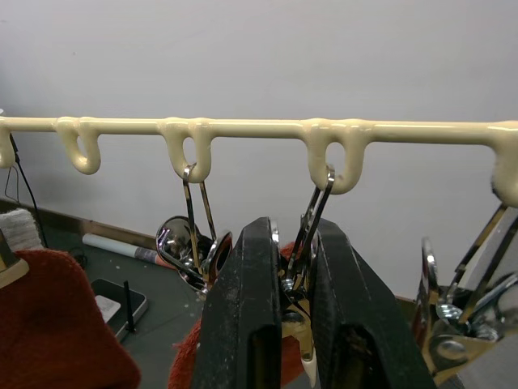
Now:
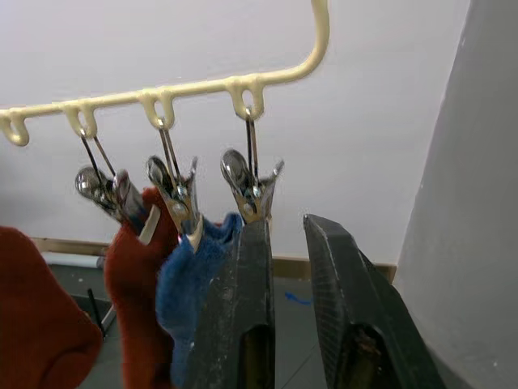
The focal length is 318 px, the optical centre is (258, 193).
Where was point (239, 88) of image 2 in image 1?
moved
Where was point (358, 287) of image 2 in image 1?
on the gripper
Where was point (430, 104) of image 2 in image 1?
out of view
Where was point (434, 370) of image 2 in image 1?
on the gripper
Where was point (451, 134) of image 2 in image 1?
out of view
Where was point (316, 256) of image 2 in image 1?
on the gripper
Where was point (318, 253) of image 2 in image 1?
on the gripper
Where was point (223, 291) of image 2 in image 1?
on the gripper
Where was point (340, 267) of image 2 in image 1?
on the gripper
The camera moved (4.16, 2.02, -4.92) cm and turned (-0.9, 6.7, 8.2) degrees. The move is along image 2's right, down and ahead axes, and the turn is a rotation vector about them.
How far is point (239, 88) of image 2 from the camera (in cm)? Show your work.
Match in image 1: it moved, so can't triangulate
Estimated depth ≈ 16.9 cm
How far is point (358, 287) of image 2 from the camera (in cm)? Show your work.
Match in image 1: it moves with the camera, so can't triangulate
Estimated depth ≈ 6.7 cm
